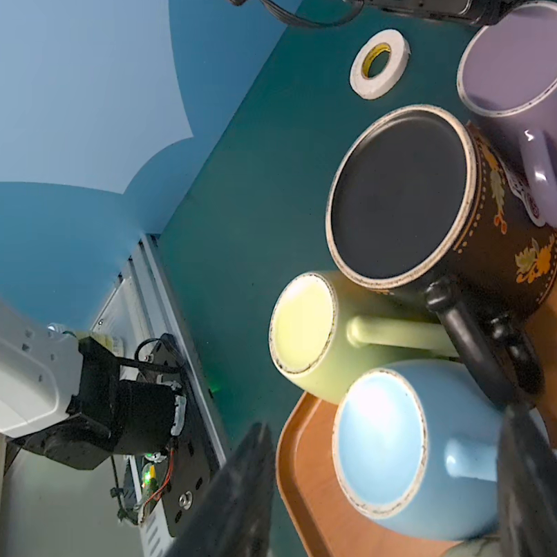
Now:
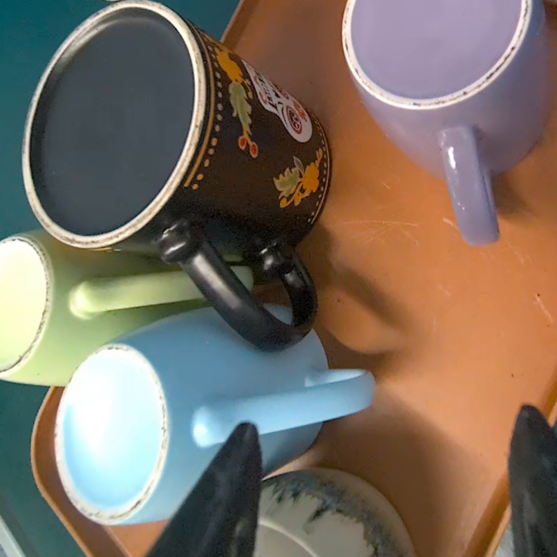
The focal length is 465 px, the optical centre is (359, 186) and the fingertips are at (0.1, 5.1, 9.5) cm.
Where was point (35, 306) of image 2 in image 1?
[323, 328]
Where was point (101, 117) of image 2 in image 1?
[387, 189]
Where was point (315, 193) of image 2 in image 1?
[545, 275]
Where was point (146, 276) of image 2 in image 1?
[402, 321]
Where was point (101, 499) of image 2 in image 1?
[366, 494]
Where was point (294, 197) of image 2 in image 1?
[529, 275]
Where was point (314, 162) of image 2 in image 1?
[547, 245]
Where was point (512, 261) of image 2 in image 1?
out of view
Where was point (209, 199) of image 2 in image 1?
[462, 265]
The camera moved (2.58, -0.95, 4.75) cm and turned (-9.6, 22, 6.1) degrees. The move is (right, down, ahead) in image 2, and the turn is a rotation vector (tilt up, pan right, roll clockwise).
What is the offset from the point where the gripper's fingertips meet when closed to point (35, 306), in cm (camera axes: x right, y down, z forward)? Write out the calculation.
Same point in image 1: (323, 328)
Lens distortion: small
With the camera's turn undone = (323, 328) rotated by (9.6, -22, -6.1) degrees = (146, 269)
Shift in x = 146 - 35 = 111 px
Pixels from centre = 146 - 359 = -213 px
Depth = (focal length · move right - pixels from centre · move ahead) / shift = (465 · 2.58 - (-213) · 4.75) / 111 = (1199.7 - (-1011.75)) / 111 = 2211.45 / 111 = 19.9 cm
Right of the camera ≈ -13.9 cm
Down from the camera ≈ 4.8 cm
From the fingertips = (right, down, depth) - fingertips = (-13.9, 4.8, 19.9) - (0.1, 5.1, 9.5) = (-14.0, -0.3, 10.4) cm
Between the fingers? no
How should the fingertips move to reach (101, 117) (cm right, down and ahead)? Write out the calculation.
Same point in image 1: (387, 189)
Lens distortion: small
With the camera's turn undone = (387, 189) rotated by (9.6, -22, -6.1) degrees = (198, 114)
Shift in x = 198 - 101 = 97 px
Pixels from centre = 198 - 359 = -161 px
Depth = (focal length · move right - pixels from centre · move ahead) / shift = (465 · 2.58 - (-161) · 4.75) / 97 = (1199.7 - (-764.75)) / 97 = 1964.45 / 97 = 20.3 cm
Right of the camera ≈ -11.3 cm
Down from the camera ≈ -2.8 cm
From the fingertips = (right, down, depth) - fingertips = (-11.3, -2.8, 20.3) - (0.1, 5.1, 9.5) = (-11.4, -7.9, 10.8) cm
Between the fingers? no
